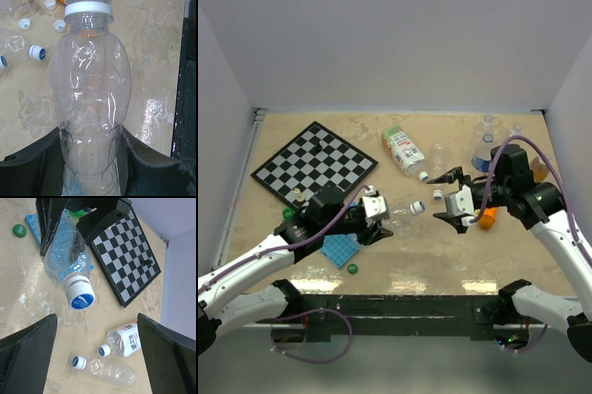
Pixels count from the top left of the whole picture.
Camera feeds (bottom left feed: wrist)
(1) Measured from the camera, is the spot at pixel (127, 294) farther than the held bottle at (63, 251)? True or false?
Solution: True
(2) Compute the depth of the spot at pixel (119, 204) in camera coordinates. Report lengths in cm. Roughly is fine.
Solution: The camera is 19 cm from the spot at pixel (119, 204).
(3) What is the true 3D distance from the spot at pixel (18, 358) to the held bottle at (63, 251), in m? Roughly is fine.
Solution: The distance is about 0.14 m.
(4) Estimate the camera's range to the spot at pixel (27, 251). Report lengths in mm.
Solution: 397 mm from the camera.
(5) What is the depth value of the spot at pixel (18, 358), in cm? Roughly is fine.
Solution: 8 cm or so.
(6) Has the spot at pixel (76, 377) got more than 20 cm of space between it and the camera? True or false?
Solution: True
